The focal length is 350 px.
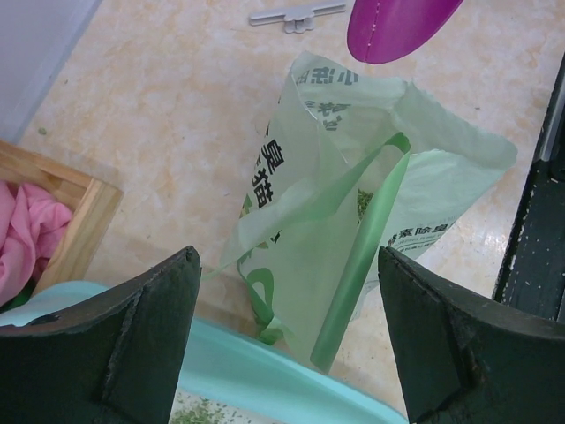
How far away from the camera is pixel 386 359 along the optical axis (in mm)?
412

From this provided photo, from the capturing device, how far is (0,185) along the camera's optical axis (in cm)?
45.7

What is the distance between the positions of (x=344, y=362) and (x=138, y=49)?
1.806ft

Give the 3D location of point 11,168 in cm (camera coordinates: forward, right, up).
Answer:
(41.7, -33.6, 5.4)

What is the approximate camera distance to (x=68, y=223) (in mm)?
460

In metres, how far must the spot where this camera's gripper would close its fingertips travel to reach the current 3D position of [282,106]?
0.117

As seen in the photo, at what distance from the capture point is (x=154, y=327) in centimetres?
10.1

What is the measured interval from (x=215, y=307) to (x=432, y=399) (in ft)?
1.243

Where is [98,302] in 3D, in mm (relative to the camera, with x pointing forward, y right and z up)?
(89, -49, -23)

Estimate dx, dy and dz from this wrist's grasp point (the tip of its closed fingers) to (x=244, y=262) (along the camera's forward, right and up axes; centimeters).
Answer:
(17.3, -4.0, -2.8)

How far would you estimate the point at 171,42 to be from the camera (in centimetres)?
53.9

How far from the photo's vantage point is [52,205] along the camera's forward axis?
44.9cm

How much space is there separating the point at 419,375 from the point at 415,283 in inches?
1.06

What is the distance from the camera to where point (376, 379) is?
407mm

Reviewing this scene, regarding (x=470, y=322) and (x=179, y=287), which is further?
(x=179, y=287)

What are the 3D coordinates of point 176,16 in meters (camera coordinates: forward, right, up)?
(0.549, -0.178, 0.315)

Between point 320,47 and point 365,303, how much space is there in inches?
14.71

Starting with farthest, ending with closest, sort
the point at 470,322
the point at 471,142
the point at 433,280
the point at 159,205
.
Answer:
the point at 159,205 → the point at 471,142 → the point at 433,280 → the point at 470,322

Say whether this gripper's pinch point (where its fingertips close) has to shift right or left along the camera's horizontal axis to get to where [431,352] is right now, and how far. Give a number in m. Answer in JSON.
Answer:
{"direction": "right", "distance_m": 0.038}

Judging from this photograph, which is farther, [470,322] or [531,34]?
[531,34]

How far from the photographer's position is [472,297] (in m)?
0.092

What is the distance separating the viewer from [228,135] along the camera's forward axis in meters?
0.494

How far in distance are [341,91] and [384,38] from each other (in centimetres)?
6.8

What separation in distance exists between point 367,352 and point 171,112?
42.7cm

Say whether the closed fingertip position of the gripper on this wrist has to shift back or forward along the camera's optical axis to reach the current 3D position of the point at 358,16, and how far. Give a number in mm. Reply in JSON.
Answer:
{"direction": "forward", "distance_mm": 22}

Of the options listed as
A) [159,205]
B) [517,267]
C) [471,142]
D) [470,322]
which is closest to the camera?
[470,322]
